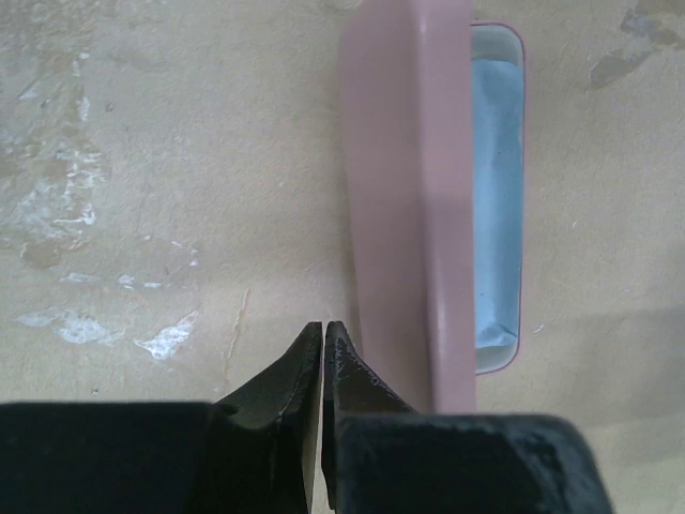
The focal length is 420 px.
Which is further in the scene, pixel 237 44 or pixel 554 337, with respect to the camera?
pixel 554 337

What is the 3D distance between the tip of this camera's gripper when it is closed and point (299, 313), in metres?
0.054

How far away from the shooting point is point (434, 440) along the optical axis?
0.031 metres

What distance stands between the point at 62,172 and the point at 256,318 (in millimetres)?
100

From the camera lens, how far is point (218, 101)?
0.557 feet

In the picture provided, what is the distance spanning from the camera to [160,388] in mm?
197

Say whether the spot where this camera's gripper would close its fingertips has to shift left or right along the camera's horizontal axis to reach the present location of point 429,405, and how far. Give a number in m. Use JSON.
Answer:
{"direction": "right", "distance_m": 0.034}

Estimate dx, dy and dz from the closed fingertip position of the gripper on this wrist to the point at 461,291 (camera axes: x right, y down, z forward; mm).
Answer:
(41, -16, -30)

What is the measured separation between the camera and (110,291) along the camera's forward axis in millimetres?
181

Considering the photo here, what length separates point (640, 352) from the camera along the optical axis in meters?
0.248

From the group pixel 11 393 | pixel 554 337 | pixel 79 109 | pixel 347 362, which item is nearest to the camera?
pixel 347 362

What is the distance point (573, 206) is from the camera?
213 millimetres

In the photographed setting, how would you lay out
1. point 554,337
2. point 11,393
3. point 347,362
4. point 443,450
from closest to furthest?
point 443,450
point 347,362
point 11,393
point 554,337

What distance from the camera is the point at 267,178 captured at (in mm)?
181

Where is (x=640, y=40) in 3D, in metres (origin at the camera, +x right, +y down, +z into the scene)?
(0.140, -0.105, 0.197)

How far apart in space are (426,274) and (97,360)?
0.522 ft

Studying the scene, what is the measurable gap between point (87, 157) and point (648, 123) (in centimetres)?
26.2

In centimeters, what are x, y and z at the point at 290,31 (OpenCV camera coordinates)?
(-2.3, -9.3, 16.8)

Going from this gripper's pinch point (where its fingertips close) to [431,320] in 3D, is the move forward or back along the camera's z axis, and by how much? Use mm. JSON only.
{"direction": "back", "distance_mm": 28}

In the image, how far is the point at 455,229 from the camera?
0.113 metres

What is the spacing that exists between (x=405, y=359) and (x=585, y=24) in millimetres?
176

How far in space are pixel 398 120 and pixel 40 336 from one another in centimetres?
17.8

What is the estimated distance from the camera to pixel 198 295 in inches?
7.44

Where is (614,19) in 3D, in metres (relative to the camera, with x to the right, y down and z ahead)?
(0.124, -0.112, 0.192)

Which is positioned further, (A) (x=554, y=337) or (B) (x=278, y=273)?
(A) (x=554, y=337)

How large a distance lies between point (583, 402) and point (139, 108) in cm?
28.2

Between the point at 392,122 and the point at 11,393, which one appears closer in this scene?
the point at 392,122
